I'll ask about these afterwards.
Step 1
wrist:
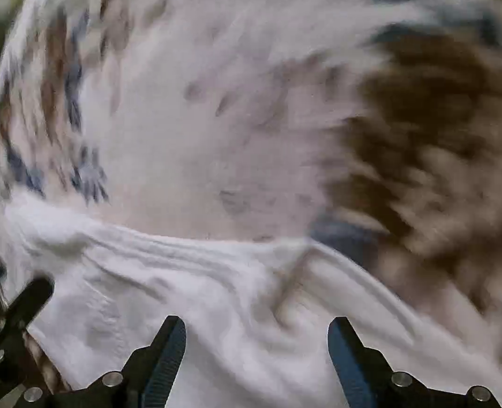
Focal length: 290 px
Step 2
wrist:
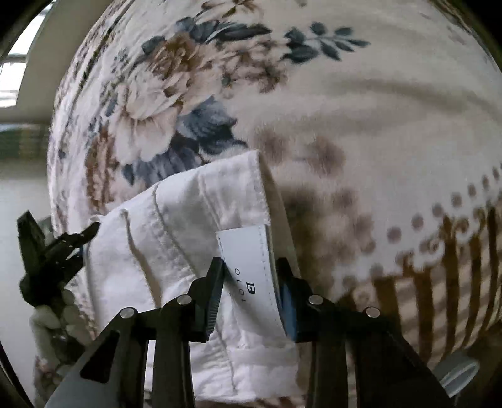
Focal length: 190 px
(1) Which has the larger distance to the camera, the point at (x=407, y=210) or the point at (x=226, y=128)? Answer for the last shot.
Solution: the point at (x=226, y=128)
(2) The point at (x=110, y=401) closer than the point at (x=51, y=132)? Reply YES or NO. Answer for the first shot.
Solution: YES
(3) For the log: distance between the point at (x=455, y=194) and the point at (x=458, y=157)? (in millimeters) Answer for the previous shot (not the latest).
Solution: about 26 millimeters
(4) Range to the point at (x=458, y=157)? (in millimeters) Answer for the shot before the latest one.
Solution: about 157 millimeters
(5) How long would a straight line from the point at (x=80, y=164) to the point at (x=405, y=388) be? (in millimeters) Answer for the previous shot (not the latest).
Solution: about 380 millimeters
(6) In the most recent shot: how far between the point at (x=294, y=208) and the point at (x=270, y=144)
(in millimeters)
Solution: about 62 millimeters
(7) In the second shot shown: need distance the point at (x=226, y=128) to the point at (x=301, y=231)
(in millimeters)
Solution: about 125 millimeters
